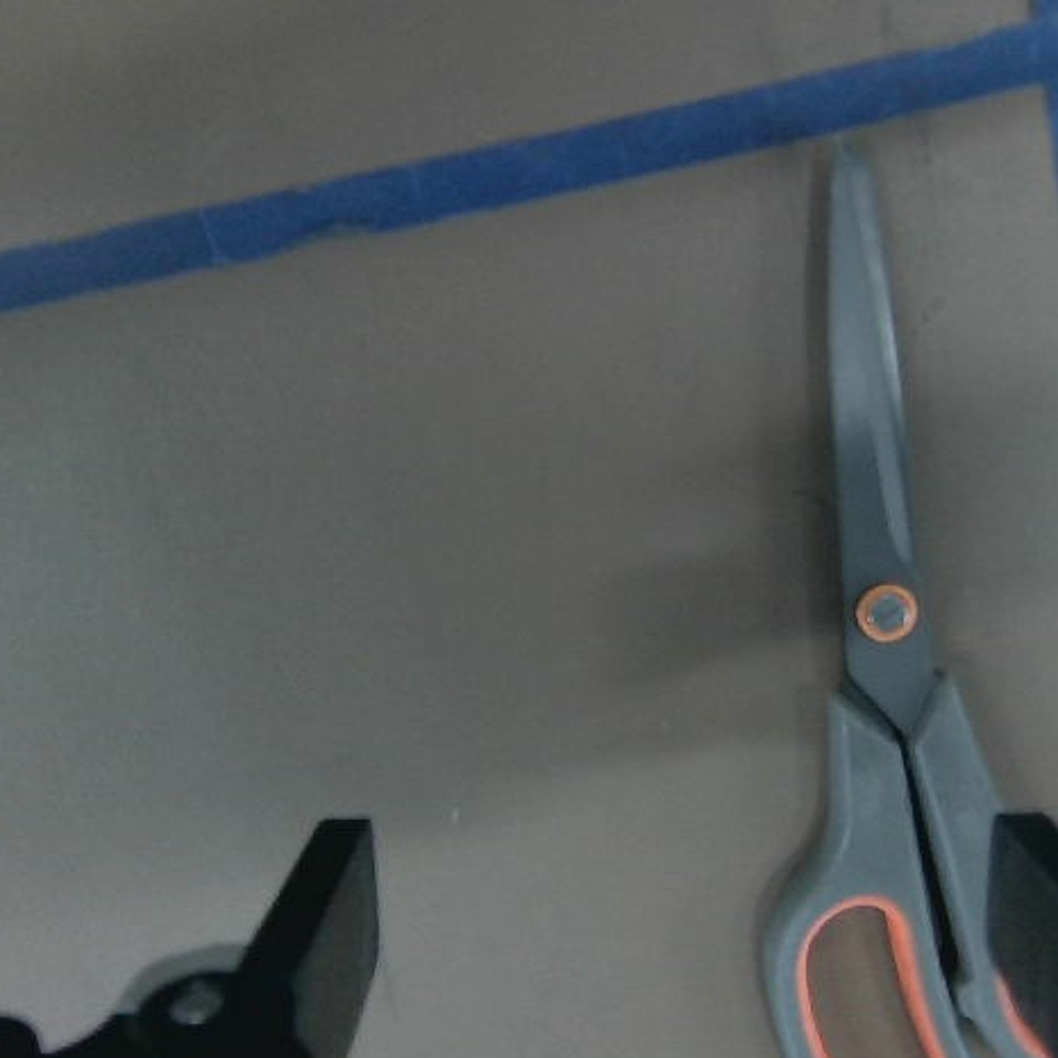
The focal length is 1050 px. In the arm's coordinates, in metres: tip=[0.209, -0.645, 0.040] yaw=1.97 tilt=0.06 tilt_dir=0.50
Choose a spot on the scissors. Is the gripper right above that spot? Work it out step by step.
Scissors: at (902, 845)
Spot straight below the gripper: (659, 821)
Gap right in the image ≈ 0.045 m
Gap up in the image ≈ -0.004 m
Image right, in the arm's axes = (cos(yaw), sin(yaw)) = (cos(1.97), sin(1.97)) = (-0.389, 0.921)
Image up, in the arm's axes = (-sin(yaw), cos(yaw)) = (-0.921, -0.389)
Move = gap right × image right + gap up × image up = 0.045 × (-0.389, 0.921) + (-0.004) × (-0.921, -0.389) = (-0.014, 0.043) m
Target = tip + move = (0.209, -0.645) + (-0.014, 0.043) = (0.195, -0.602) m
Distance to move = √((-0.014)² + 0.043²) = 0.045 m
Lined up (within 0.02 m)? 0.045 ≥ 0.02, so no
